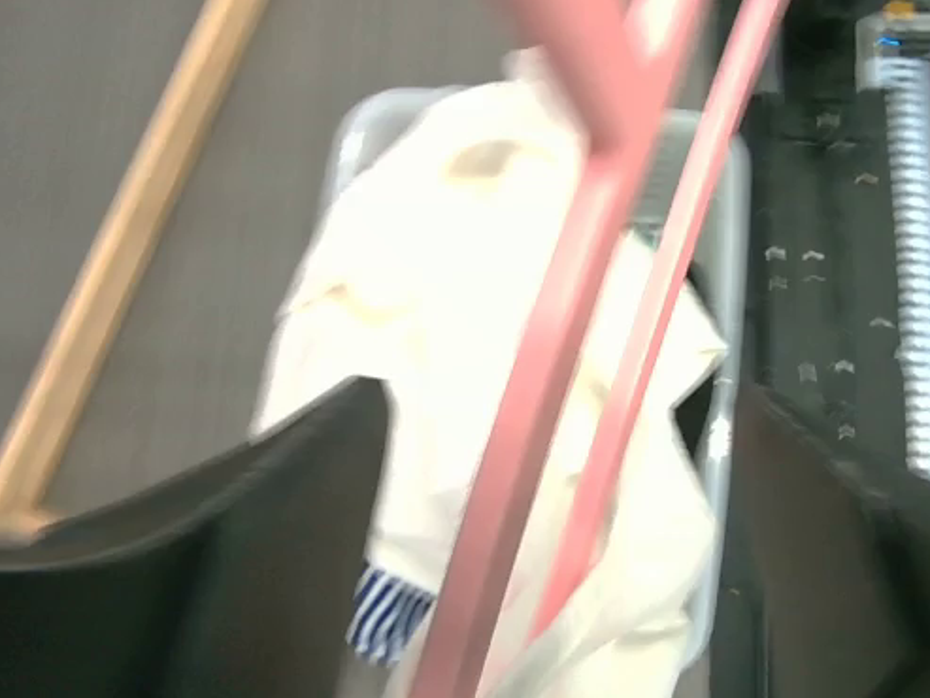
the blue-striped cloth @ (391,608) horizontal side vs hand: left
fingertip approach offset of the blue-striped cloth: 2in
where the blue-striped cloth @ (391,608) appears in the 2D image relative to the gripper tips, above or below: below
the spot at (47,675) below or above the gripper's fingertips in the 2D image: below
